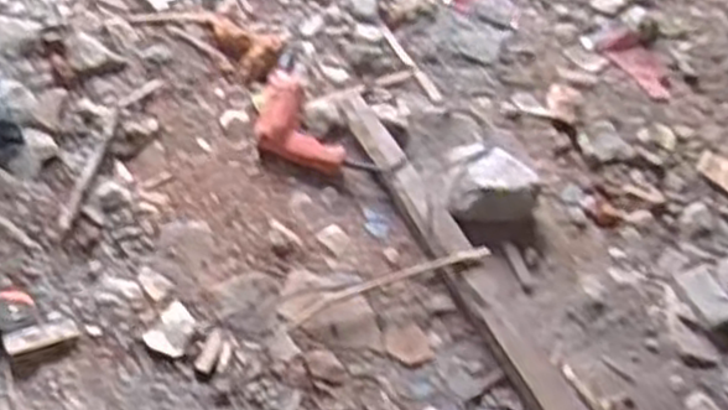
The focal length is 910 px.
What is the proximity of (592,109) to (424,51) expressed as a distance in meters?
0.347

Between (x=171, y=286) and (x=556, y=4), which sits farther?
(x=556, y=4)

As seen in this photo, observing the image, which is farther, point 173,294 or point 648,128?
point 648,128

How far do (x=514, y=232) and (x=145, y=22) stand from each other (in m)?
0.802

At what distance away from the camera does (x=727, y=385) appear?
60.92 inches

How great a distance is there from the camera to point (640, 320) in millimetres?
1580

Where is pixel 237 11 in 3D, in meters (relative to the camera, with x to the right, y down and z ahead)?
(-0.255, -0.387, 1.787)

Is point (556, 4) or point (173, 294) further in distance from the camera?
point (556, 4)

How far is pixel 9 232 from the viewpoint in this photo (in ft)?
4.838

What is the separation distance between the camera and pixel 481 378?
1470 mm

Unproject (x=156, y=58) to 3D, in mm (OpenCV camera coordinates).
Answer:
(-397, -279, 1704)

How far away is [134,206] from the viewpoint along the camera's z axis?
1.535 m

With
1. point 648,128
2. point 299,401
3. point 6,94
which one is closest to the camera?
point 299,401

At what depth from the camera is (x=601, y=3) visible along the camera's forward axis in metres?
1.960

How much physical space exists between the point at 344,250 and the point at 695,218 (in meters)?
0.655

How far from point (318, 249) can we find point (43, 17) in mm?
696

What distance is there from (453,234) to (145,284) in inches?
20.49

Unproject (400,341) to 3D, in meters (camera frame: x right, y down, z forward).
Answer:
(0.056, 0.215, 1.493)

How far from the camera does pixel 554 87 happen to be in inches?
71.77

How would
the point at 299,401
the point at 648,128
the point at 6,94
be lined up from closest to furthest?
1. the point at 299,401
2. the point at 6,94
3. the point at 648,128

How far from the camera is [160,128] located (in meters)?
1.626

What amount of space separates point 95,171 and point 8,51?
313 millimetres

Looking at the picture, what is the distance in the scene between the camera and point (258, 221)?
1.563 metres
